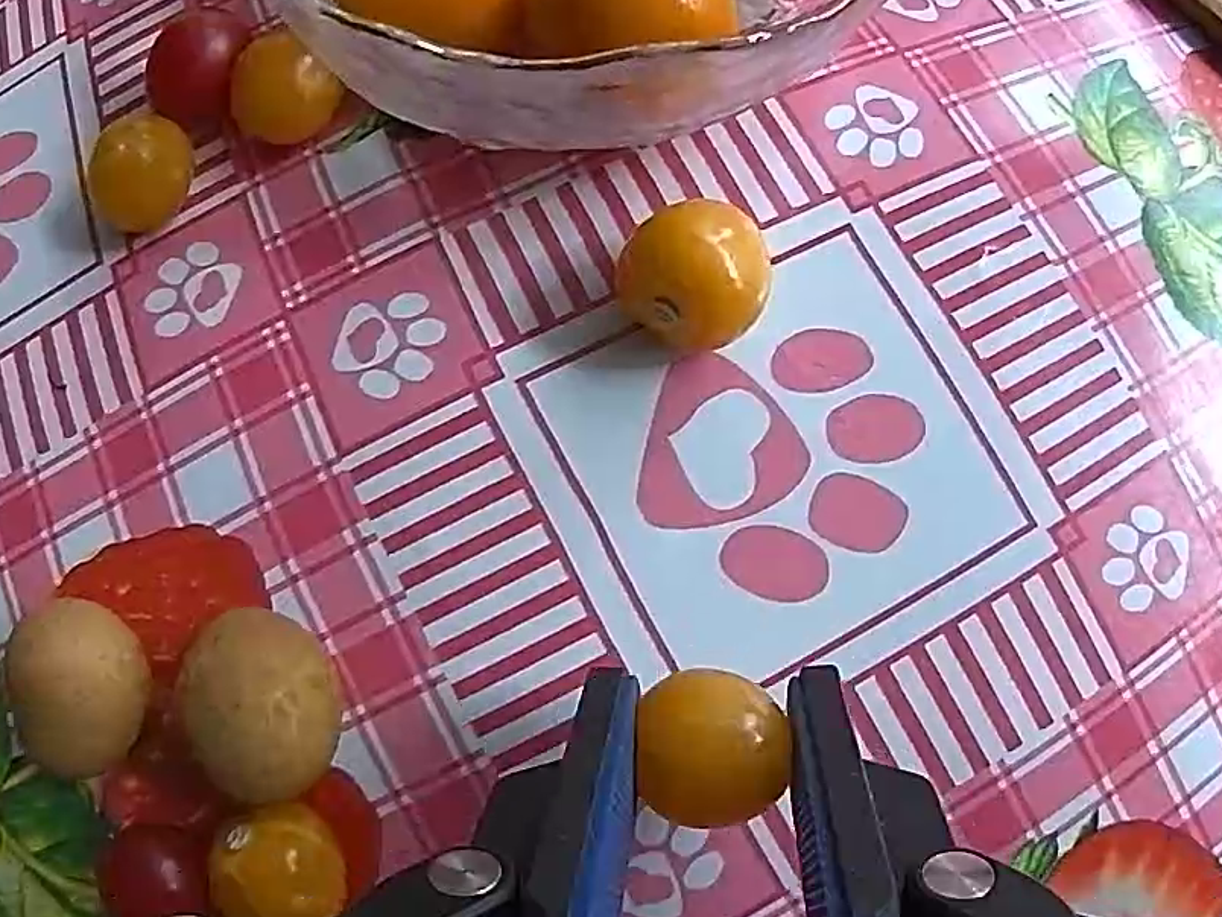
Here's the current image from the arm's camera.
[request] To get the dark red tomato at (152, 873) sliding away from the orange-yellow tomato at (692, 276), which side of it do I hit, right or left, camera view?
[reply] right
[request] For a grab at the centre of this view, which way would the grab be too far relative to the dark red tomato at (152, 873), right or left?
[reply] right
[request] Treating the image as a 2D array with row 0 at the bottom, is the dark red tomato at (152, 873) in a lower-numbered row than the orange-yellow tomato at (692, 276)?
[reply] yes
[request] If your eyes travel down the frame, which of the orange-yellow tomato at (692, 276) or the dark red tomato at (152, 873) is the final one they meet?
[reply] the dark red tomato
